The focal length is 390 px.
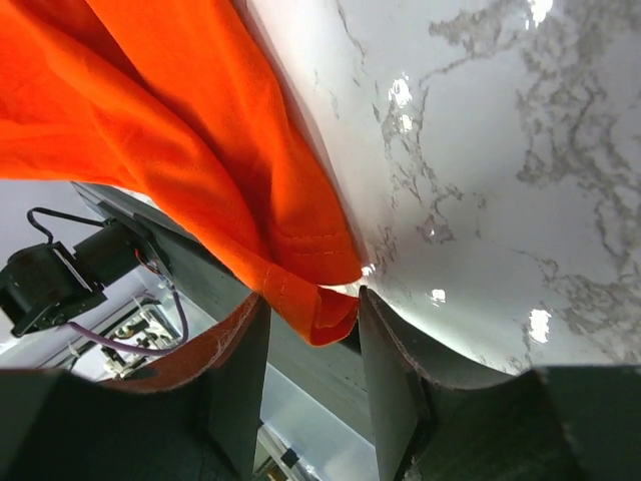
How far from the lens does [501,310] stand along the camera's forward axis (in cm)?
11.1

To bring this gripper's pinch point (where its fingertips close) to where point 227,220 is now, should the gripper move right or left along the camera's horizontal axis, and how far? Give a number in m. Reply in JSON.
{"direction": "left", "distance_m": 0.033}

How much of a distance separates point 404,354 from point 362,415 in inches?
7.79

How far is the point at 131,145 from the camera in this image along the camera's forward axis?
153mm

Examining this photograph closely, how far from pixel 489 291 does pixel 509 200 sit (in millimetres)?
32

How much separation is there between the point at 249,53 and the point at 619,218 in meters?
0.100

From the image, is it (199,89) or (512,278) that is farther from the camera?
(199,89)

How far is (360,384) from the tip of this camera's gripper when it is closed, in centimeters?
10.7

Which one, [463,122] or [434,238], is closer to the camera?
[463,122]

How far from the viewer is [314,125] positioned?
0.395 ft

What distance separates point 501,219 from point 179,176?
11.3 cm

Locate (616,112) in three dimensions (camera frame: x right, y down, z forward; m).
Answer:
(0.048, -0.021, 0.063)

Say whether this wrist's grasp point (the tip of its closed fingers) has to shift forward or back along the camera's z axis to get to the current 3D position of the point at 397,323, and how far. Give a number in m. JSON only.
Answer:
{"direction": "back", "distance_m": 0.044}

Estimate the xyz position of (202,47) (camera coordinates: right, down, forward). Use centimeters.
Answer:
(-3.6, -6.0, 12.0)

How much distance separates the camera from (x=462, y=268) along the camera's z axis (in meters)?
0.111

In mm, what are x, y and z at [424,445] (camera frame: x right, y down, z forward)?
(17, 33, 62)

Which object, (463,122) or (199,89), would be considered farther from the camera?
(199,89)

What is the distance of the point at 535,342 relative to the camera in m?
0.108

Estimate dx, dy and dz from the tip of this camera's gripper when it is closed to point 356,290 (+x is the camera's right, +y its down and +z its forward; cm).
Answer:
(1.8, 0.0, 1.8)

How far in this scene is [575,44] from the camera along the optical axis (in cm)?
6.1

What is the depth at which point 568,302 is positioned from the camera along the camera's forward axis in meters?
0.092

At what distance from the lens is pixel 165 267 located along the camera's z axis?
442 mm

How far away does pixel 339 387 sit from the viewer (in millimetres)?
260

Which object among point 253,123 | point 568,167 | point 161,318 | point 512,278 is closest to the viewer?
point 568,167

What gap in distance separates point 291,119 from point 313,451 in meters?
0.503

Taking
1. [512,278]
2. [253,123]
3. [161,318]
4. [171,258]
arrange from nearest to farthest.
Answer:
1. [512,278]
2. [253,123]
3. [171,258]
4. [161,318]

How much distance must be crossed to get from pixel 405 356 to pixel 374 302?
43 mm
